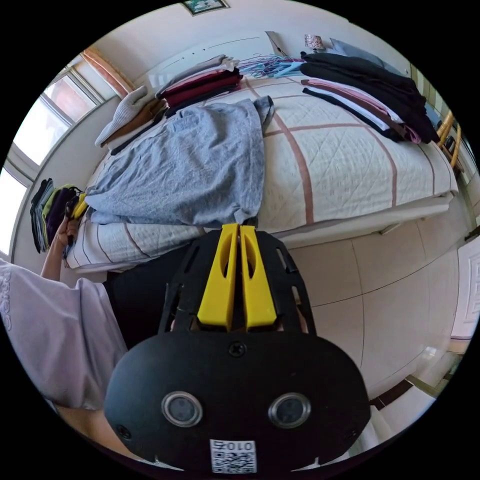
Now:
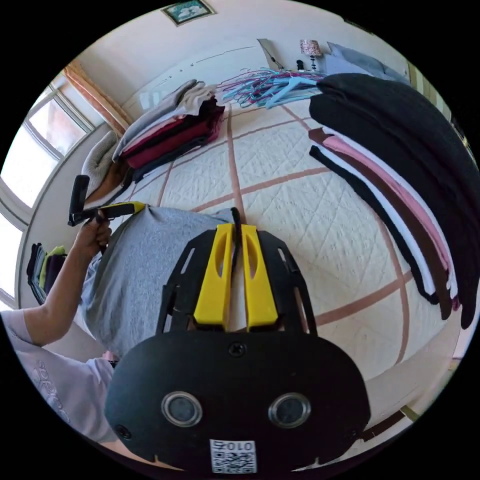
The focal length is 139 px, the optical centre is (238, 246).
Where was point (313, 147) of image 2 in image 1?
[305, 88]
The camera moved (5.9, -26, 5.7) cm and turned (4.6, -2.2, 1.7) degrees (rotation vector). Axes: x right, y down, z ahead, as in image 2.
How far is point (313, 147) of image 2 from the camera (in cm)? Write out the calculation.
Match in image 1: (305, 88)
Lens distortion: too large to triangulate
Depth by eye: about 17.3 cm
